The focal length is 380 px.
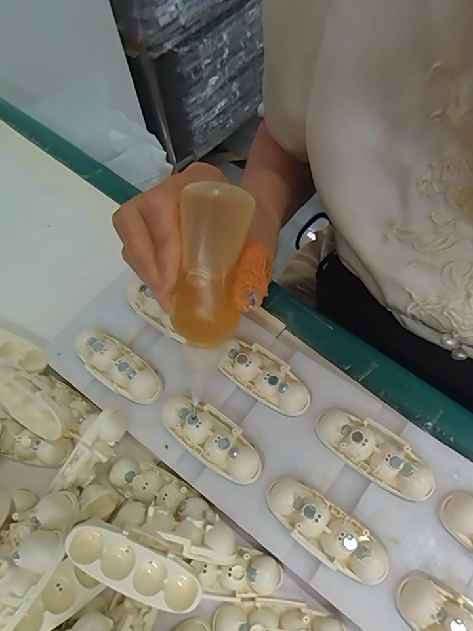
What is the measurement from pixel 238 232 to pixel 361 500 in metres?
0.149

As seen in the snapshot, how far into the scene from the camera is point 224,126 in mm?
1340

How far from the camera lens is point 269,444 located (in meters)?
0.204

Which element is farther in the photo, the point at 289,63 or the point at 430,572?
the point at 289,63

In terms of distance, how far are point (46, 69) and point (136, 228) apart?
3.019 ft

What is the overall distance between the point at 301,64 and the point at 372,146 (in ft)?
0.215

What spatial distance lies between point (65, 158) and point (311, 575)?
369 mm

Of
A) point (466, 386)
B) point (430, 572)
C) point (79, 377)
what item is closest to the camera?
point (430, 572)

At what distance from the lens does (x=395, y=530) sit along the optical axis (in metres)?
0.181

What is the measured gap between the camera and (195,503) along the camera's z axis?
20.0cm

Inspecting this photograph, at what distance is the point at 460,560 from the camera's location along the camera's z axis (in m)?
0.173

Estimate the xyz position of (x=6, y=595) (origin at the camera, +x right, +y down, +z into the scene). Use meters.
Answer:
(-0.095, 0.116, 0.147)

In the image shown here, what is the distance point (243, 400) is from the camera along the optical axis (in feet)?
0.726

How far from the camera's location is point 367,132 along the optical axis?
9.40 inches

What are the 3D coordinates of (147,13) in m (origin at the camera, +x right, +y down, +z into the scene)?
(-0.204, -0.683, 0.964)

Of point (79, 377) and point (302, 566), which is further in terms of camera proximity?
point (79, 377)

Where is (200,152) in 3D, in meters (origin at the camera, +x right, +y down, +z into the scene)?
(-0.120, -0.527, 1.332)

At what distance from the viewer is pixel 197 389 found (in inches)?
7.77

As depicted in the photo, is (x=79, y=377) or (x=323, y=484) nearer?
(x=323, y=484)

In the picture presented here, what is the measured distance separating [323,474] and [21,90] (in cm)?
96.1

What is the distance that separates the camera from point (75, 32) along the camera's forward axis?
935 mm

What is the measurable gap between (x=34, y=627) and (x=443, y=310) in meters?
0.274

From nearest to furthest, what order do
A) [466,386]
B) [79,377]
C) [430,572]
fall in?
[430,572] → [79,377] → [466,386]
